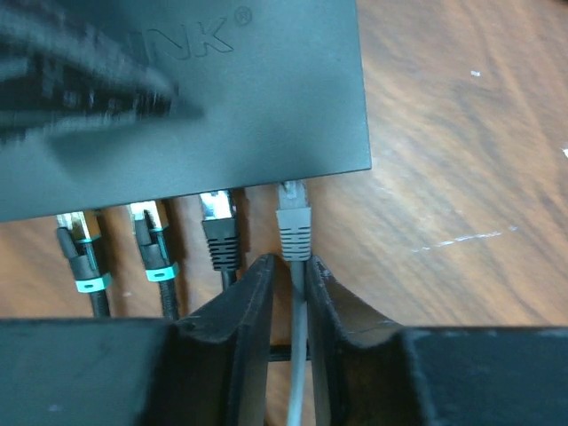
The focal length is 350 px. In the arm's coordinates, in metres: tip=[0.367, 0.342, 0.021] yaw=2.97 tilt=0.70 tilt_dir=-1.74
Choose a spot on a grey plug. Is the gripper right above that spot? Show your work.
Grey plug: at (295, 223)
Spot straight below the gripper: (287, 260)
Offset right in the image ≈ 0.003 m
Offset up in the image ≈ 0.020 m
Image right, in the arm's axes = (cos(yaw), sin(yaw)) = (cos(2.97), sin(2.97)) = (-0.985, 0.171)
Image up, in the arm's axes = (-sin(yaw), cos(yaw)) = (-0.171, -0.985)
Move = offset right × image right + offset up × image up = 0.003 × (-0.985, 0.171) + 0.020 × (-0.171, -0.985) = (-0.006, -0.019) m
Target = tip + move = (0.367, 0.342) + (-0.006, -0.019) = (0.361, 0.323) m
Length of the move = √((-0.006)² + (-0.019)²) = 0.01992 m
Lined up (within 0.02 m)? 0.01992 < 0.02, so yes
